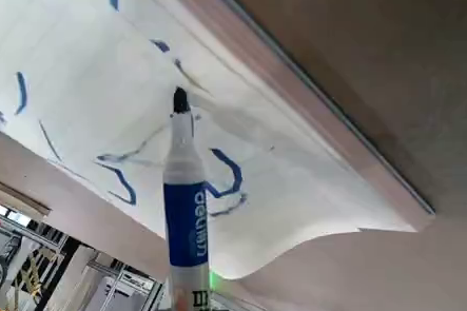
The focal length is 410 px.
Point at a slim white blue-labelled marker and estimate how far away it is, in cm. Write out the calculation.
Pixel: (185, 171)
Edges: (170, 261), (207, 259)
Apparent span = sqrt((207 - 170)**2 + (261 - 259)**2) = 37 px
Actual span ~ 1.2 cm
Depth = focal length * actual span / apparent span = 410 * 1.2 / 37 = 13.3 cm
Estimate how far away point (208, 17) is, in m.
0.098
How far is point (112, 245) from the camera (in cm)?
89.6
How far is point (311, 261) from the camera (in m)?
0.291
